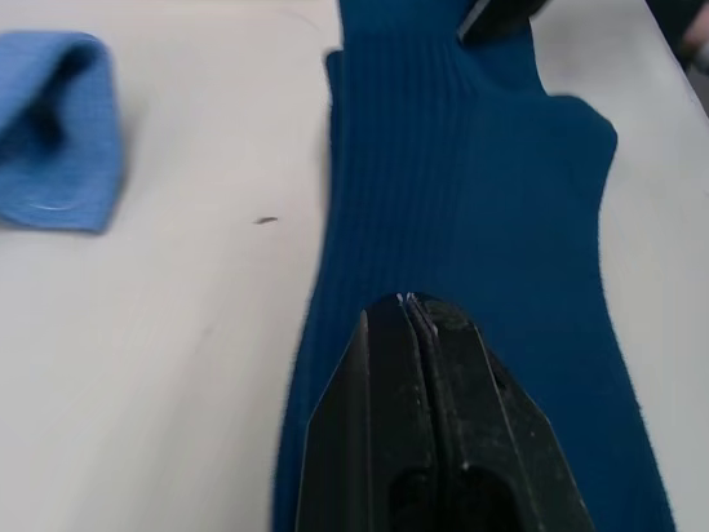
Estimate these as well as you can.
Taking depth into account, what's the distance between the spot at pixel (x=531, y=409) and the spot at pixel (x=389, y=266)?
Options: 3.5 cm | 5.8 cm
=> 5.8 cm
Is the spot at pixel (x=13, y=48) less than 26 cm away from where the picture was taken?
Options: Yes | No
=> Yes
I want the one farther from the camera, the spot at pixel (x=464, y=415) or the spot at pixel (x=138, y=506).
Options: the spot at pixel (x=138, y=506) | the spot at pixel (x=464, y=415)
=> the spot at pixel (x=138, y=506)
Length of the straight line joining the spot at pixel (x=158, y=297) and the spot at pixel (x=138, y=506)?
Options: 3.3 cm | 17.2 cm | 9.9 cm | 5.7 cm
=> 5.7 cm
Which has the lower depth value, the spot at pixel (x=389, y=266) or the spot at pixel (x=89, y=207)?
Options: the spot at pixel (x=89, y=207) | the spot at pixel (x=389, y=266)
=> the spot at pixel (x=389, y=266)
Not the pixel distance, the real one: how far is the spot at pixel (x=13, y=48) from the spot at pixel (x=464, y=415)?
Options: 22.3 cm | 32.2 cm | 15.5 cm | 46.5 cm
=> 22.3 cm
